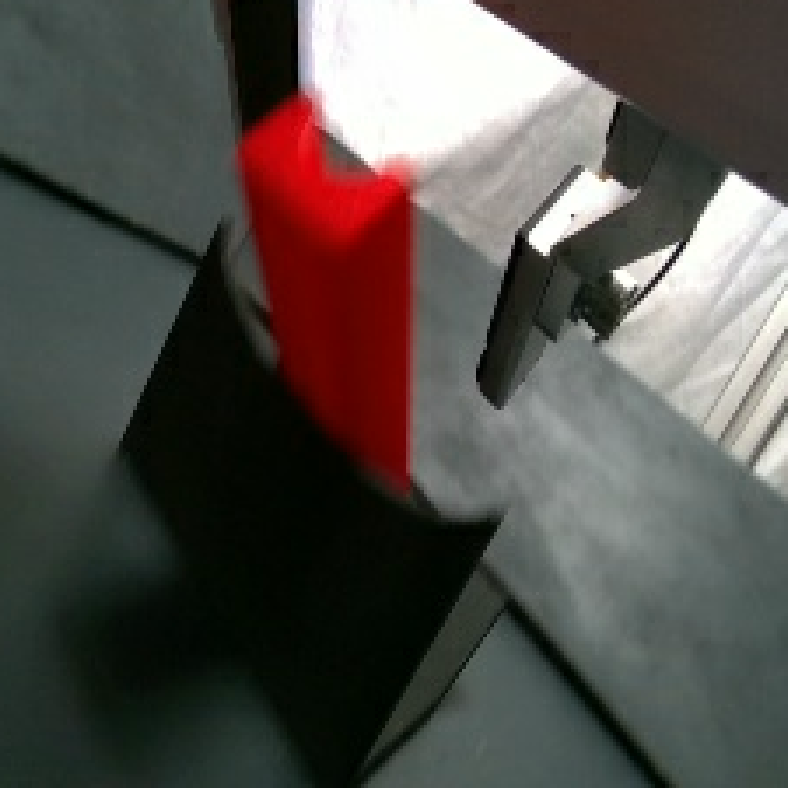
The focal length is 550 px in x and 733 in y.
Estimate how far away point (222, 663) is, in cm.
15.6
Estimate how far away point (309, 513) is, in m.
0.158
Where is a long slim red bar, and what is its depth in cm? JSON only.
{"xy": [334, 250], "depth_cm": 11.3}
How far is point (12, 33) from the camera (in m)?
0.340
